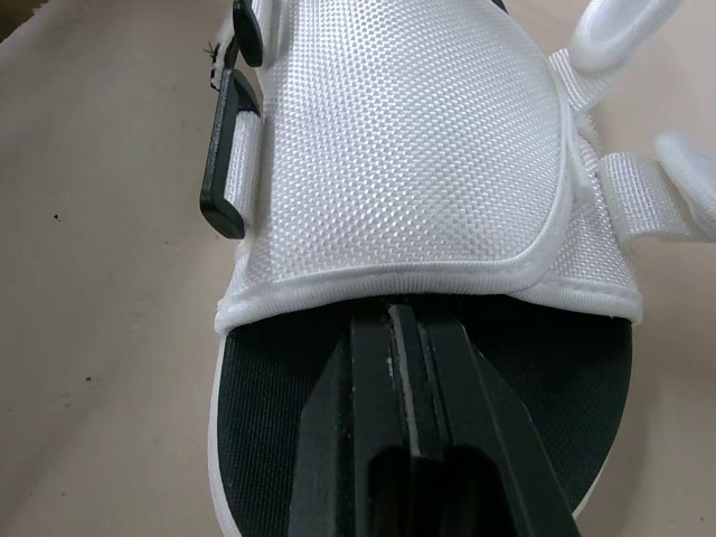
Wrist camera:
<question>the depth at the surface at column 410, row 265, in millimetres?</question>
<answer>80 mm</answer>
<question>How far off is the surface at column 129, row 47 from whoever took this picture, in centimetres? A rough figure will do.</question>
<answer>17 cm</answer>
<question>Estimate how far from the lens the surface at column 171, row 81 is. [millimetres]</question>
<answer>163 mm</answer>
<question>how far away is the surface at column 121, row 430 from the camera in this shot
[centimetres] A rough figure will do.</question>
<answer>10 cm</answer>
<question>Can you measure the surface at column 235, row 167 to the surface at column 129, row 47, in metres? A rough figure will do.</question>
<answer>0.12 m</answer>
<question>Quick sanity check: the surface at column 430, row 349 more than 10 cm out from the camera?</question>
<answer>no</answer>
